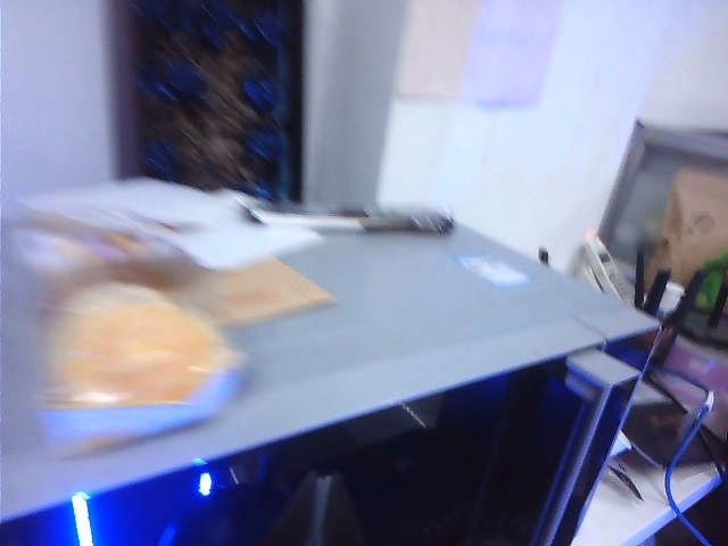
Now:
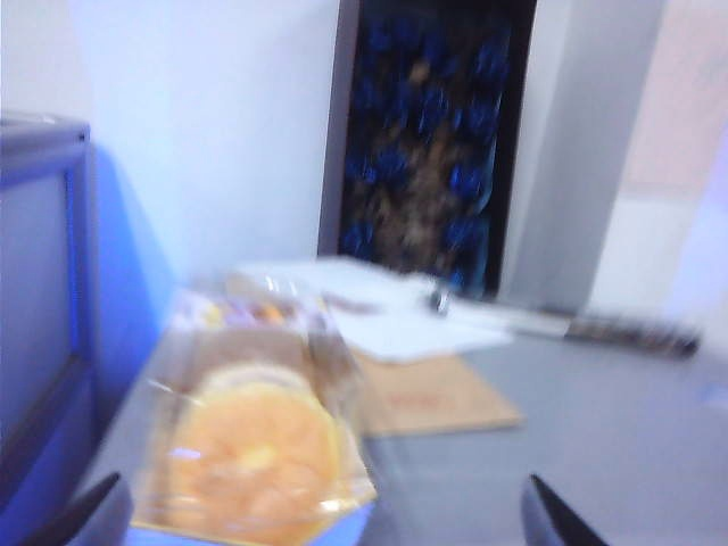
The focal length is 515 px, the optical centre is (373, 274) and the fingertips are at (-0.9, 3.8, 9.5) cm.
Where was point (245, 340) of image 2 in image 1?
[101, 267]
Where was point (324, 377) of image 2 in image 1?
[175, 289]
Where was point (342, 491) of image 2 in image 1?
[213, 364]
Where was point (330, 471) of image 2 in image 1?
[199, 353]
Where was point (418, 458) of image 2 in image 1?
[259, 337]
